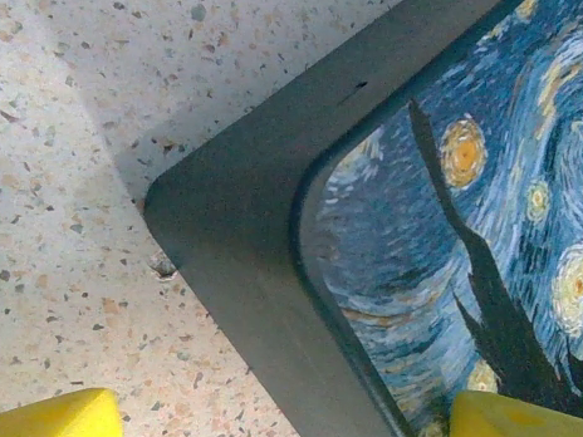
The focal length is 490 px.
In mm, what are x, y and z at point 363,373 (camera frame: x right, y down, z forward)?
(12, 26, 80)

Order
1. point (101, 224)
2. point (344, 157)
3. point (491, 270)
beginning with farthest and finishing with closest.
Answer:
point (101, 224) → point (491, 270) → point (344, 157)

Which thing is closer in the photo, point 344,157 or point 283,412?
point 344,157

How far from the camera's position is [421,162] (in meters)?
0.084

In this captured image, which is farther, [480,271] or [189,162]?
[189,162]

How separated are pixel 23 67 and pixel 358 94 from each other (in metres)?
0.080

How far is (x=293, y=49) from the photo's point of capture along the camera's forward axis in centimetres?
15.8

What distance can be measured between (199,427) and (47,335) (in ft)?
0.177

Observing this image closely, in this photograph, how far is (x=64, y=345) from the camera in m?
0.122

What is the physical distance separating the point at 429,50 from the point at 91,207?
88 mm

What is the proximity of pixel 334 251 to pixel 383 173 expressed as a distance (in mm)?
15

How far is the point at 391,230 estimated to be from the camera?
81mm

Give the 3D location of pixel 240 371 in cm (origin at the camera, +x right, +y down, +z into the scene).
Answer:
(-1.6, 4.8, 15.2)

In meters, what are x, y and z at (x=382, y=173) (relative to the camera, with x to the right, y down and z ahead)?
(0.015, -0.007, 0.080)

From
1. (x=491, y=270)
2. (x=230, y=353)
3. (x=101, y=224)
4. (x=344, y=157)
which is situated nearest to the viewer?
(x=344, y=157)

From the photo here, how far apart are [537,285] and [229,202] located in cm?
6.9

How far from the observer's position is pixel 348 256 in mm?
77

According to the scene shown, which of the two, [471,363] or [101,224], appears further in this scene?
[101,224]

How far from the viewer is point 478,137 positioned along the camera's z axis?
92 millimetres

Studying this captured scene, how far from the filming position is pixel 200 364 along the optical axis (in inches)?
5.68

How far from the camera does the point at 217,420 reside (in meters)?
0.148

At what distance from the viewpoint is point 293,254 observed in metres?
0.072

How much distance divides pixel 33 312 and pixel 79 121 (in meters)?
0.049
